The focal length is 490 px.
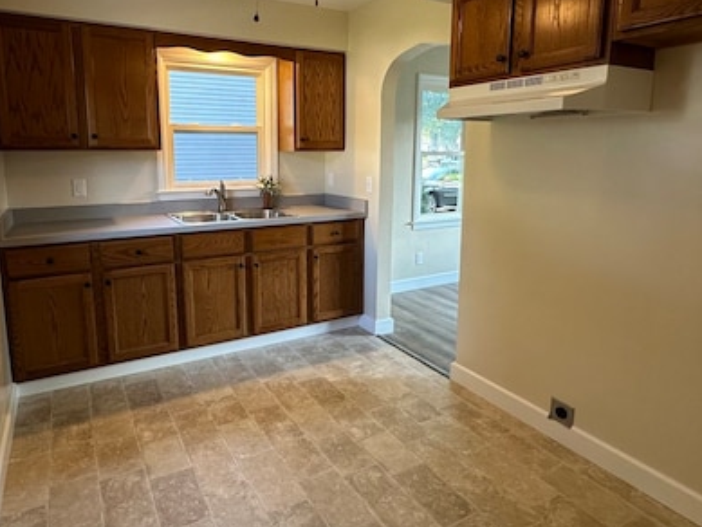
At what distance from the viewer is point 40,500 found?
204 centimetres

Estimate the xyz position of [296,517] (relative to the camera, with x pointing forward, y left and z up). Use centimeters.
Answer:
(202, 22, -98)

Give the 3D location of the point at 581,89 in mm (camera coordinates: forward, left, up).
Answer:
(1850, -848, 655)

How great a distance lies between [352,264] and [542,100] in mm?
2168

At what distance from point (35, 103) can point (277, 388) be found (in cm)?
222

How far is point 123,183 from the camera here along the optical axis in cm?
333

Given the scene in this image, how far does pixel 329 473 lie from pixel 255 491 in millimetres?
335

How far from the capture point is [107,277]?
288 cm

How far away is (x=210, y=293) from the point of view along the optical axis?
10.7 feet

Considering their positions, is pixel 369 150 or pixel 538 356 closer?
pixel 538 356

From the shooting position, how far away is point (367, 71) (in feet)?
11.8

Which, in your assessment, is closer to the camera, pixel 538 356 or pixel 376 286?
pixel 538 356

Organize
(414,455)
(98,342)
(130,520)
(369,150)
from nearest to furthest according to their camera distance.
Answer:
(130,520) < (414,455) < (98,342) < (369,150)

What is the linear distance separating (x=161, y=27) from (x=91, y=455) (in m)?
2.55

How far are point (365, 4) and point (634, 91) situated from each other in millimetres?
2264

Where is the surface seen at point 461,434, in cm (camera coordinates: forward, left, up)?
(262, -54, -84)

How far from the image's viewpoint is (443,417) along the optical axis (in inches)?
109

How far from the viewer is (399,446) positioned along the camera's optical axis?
2488 mm

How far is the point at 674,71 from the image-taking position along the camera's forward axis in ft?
6.28

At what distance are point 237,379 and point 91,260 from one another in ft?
3.74

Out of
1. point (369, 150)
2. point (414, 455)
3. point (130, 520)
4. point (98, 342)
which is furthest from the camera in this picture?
point (369, 150)

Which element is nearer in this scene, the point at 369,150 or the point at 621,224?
the point at 621,224

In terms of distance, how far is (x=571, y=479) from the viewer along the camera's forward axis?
7.64 ft
